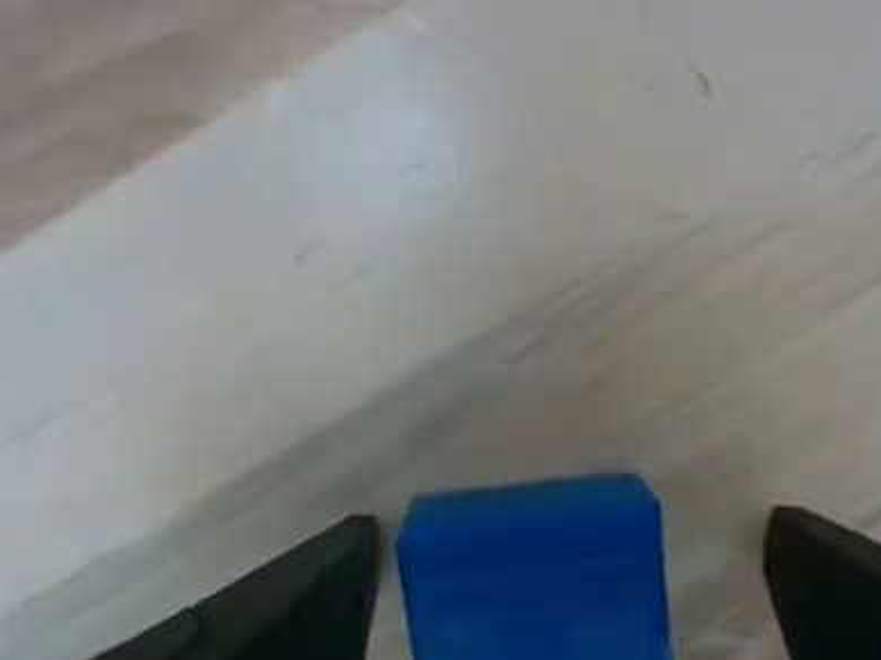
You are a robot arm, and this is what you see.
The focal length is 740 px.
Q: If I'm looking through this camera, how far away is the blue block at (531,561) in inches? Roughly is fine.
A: 4 in
